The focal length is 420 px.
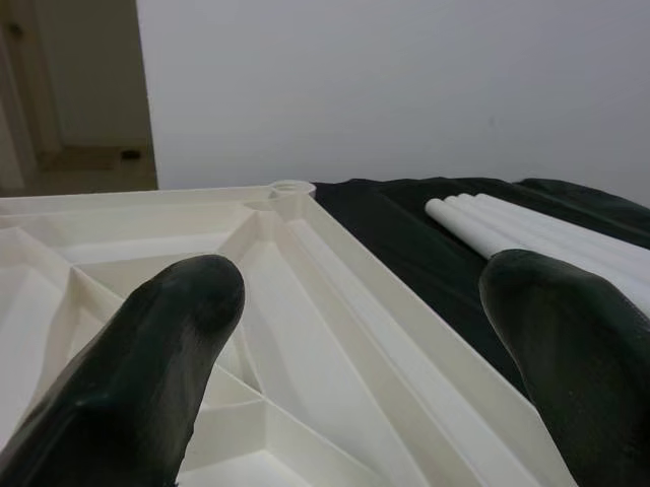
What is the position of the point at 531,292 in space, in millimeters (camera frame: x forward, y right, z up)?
(83, 41, -11)

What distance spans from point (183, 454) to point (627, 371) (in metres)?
0.07

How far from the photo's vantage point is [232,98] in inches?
20.87

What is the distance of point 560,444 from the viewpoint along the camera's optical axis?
7.4 cm

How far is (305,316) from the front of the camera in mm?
282

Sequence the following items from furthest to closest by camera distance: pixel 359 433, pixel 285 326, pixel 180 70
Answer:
pixel 180 70 → pixel 285 326 → pixel 359 433

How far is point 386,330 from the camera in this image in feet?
0.88

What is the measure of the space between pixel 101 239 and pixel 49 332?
0.17m

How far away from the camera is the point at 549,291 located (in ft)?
0.26

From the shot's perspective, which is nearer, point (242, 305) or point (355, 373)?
point (242, 305)

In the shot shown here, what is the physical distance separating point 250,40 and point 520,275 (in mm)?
514

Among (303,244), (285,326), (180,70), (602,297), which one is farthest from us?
(180,70)

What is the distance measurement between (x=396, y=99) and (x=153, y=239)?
1.340 ft

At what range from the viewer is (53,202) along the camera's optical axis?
1.255ft

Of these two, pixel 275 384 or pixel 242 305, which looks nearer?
pixel 242 305

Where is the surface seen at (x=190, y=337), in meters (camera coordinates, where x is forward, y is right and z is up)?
(0.072, -0.025, -0.017)

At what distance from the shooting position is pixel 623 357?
6.1cm

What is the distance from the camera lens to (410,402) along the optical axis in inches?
7.65

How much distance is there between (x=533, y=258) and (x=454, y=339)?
15.2cm

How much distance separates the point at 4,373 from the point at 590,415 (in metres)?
0.24

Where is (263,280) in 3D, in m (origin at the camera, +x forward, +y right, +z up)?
(0.323, -0.052, -0.031)

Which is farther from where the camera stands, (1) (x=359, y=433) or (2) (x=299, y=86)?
(2) (x=299, y=86)

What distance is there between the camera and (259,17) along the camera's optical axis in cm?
50.4
